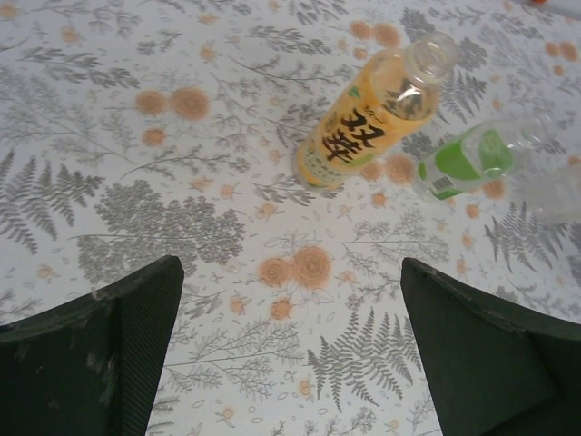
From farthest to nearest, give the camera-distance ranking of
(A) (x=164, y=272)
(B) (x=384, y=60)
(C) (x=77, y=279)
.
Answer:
1. (C) (x=77, y=279)
2. (B) (x=384, y=60)
3. (A) (x=164, y=272)

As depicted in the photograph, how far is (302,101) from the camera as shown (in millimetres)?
427

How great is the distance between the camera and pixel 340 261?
0.397 metres

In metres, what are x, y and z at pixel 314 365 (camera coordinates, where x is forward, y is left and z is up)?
(0.364, -0.028, -0.151)

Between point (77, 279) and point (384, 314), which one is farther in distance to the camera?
point (384, 314)

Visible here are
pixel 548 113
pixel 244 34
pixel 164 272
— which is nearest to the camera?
pixel 164 272

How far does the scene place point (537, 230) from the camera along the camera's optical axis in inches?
19.36

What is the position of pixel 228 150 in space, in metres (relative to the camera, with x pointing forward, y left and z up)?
(0.388, 0.064, 0.075)

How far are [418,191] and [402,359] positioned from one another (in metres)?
0.199

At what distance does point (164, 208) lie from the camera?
0.355 m

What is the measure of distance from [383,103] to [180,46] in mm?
267

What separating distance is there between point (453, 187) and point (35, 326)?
402 mm

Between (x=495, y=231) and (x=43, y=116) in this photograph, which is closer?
(x=43, y=116)

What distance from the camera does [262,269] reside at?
0.371 meters

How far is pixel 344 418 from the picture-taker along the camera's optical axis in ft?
1.185

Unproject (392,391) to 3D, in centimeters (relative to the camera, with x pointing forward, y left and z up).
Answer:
(38.2, -11.4, -18.7)

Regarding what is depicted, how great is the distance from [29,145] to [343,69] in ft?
1.184

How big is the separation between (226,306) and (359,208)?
188 millimetres

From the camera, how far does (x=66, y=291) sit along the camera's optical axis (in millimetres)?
316

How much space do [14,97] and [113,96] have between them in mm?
87

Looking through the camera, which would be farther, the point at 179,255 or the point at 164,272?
the point at 179,255

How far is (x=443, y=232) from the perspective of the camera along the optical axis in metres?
0.445

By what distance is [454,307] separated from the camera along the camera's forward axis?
103 millimetres
